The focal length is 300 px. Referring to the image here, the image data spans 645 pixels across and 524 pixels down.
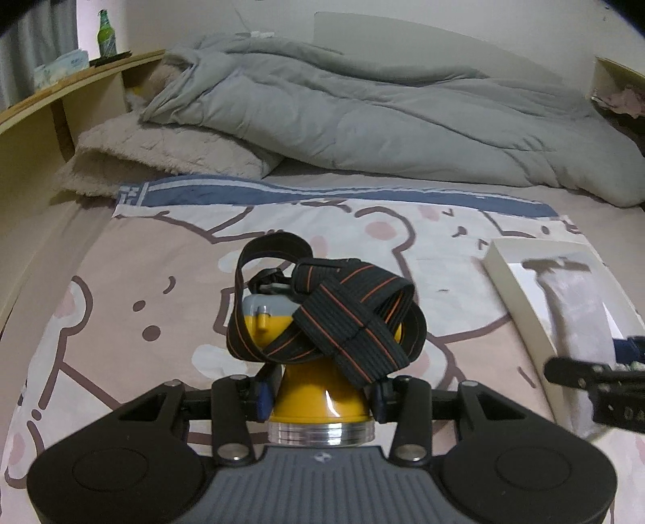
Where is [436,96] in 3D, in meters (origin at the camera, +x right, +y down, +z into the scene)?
(0.319, -0.548, 0.658)

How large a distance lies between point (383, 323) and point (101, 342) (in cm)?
35.0

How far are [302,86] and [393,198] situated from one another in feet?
1.24

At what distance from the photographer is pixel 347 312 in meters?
0.10

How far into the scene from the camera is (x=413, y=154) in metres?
0.61

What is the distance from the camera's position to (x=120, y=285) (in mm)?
357

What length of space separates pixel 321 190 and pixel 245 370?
1.331ft

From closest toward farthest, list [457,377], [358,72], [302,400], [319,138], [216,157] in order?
[302,400] < [457,377] < [216,157] < [319,138] < [358,72]

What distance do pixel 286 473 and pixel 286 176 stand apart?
2.184 ft

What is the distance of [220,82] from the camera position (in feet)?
1.54

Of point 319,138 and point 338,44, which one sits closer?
point 319,138

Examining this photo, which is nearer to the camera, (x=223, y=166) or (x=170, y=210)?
(x=170, y=210)

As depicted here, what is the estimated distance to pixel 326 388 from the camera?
0.369ft

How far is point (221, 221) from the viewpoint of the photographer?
0.47 m

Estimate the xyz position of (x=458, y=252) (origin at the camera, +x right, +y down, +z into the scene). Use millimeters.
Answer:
(219, -66, 443)

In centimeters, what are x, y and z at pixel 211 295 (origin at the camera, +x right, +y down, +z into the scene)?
(-14.6, 0.2, 38.2)

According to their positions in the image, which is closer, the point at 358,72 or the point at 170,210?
the point at 170,210

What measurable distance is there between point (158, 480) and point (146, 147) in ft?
1.95

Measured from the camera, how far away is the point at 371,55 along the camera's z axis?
32.62 inches

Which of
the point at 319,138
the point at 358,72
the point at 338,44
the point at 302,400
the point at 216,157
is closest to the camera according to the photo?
the point at 302,400

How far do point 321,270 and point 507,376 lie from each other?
1.010 ft

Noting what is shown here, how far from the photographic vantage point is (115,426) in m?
0.06

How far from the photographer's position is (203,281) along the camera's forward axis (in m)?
0.40
